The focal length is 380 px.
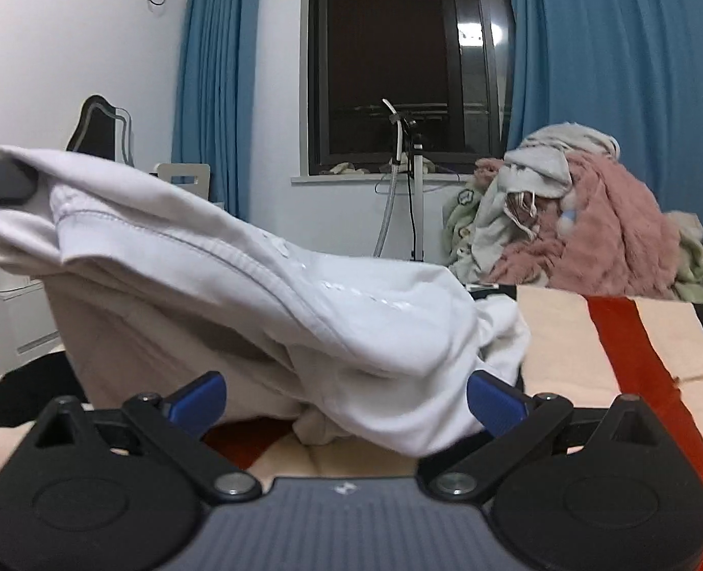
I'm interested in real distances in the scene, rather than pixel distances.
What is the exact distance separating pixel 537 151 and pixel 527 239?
30.4 centimetres

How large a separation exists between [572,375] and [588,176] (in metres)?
0.838

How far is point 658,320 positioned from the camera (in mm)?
410

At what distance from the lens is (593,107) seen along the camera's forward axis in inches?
47.36

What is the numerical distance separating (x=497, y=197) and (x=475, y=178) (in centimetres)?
21.5

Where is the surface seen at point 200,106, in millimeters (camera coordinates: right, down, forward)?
(-777, -926, 1685)

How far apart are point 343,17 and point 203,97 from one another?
0.829 m

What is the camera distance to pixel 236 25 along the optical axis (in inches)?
61.33

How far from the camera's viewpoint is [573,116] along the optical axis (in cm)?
124.1

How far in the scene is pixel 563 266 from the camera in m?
0.914

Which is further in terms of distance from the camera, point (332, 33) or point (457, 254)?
point (332, 33)

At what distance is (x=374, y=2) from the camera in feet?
4.965

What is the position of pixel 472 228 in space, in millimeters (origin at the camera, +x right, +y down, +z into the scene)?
(409, -194, 1227)

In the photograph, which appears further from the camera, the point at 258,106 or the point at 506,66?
the point at 258,106

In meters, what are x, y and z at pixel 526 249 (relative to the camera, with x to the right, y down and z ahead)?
(0.533, -0.110, 1.059)

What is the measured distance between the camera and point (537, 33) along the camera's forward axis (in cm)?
119.5

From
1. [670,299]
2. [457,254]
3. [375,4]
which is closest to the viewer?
[670,299]

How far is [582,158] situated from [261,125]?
146.5 centimetres

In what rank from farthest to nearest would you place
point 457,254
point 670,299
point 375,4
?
point 375,4 → point 457,254 → point 670,299

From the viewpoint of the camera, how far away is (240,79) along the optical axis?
1.647 m

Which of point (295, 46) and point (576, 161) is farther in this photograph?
point (295, 46)

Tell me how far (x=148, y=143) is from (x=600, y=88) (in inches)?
82.90

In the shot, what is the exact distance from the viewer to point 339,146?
1.763 m
